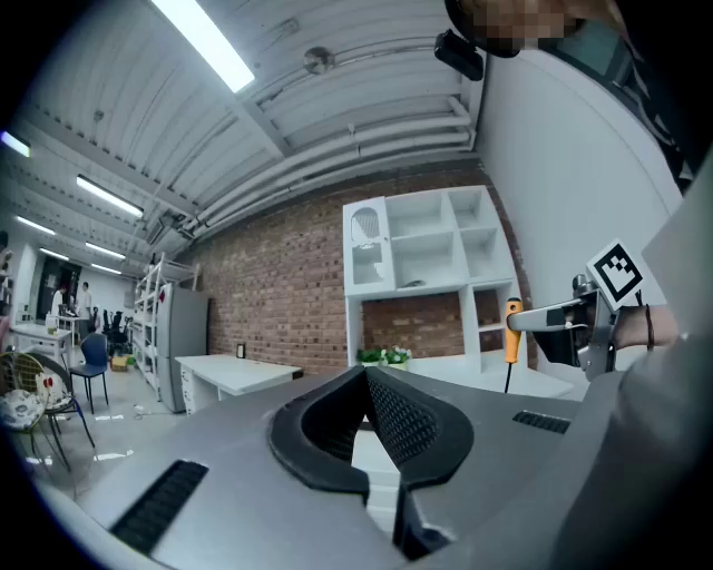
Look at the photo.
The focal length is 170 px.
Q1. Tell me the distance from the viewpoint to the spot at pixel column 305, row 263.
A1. roughly 1.502m

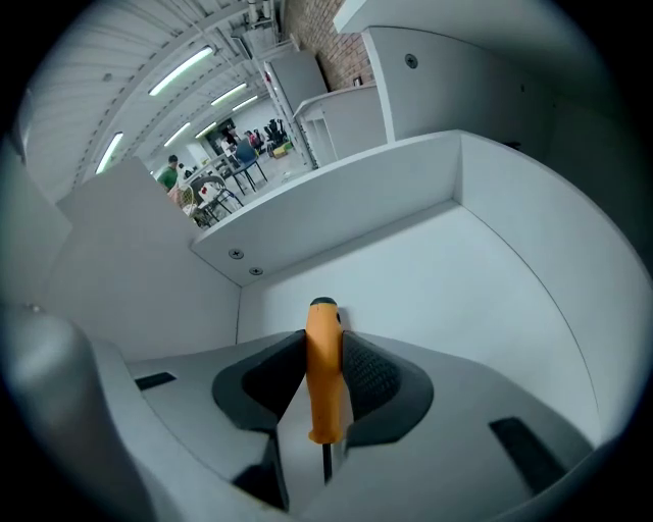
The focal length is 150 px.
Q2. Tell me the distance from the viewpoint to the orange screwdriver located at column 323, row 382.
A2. roughly 0.091m

